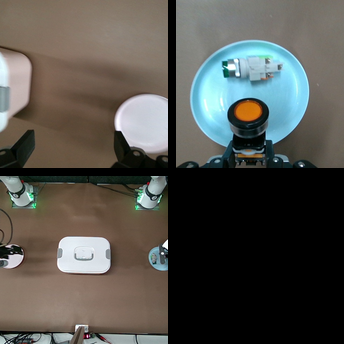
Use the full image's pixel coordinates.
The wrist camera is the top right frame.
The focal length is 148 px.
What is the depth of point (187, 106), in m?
0.232
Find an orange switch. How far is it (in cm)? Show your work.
Pixel: (248, 118)
Endpoints: (234, 111), (262, 111)
Span in pixels = 262 - 234 = 28 px
Actual span ≈ 2.4 cm
Distance = focal length * actual span / span in pixels = 148 * 2.4 / 28 = 12.7 cm
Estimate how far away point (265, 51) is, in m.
0.213
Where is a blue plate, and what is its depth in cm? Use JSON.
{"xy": [297, 110], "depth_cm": 26.2}
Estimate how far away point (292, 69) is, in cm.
23.3
